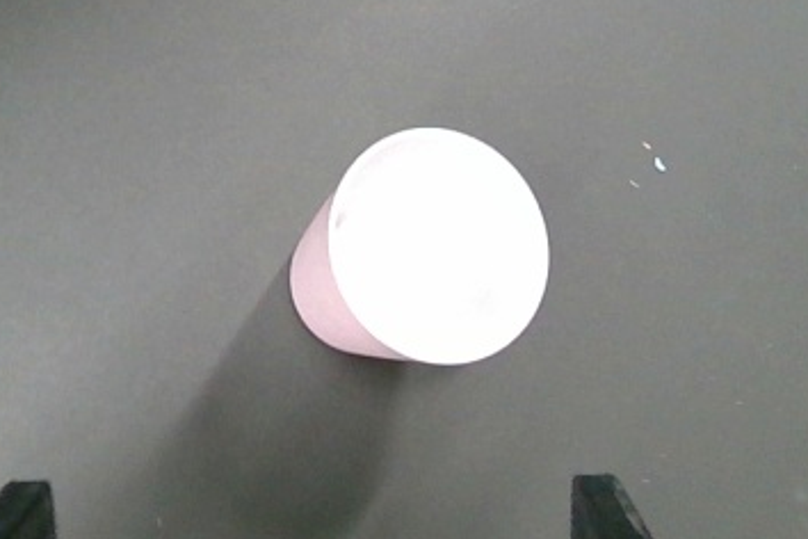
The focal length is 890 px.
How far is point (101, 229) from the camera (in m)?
0.321
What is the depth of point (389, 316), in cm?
26.6
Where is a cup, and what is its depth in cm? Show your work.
Pixel: (423, 256)
Endpoints: (438, 129), (438, 364)
Apparent size = 364 − 129 = 235 px
Actual size ≈ 7.4 cm
Distance = focal length × actual size ÷ apparent size = 890 × 7.4 ÷ 235 = 28.0 cm
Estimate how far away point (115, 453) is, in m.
0.304
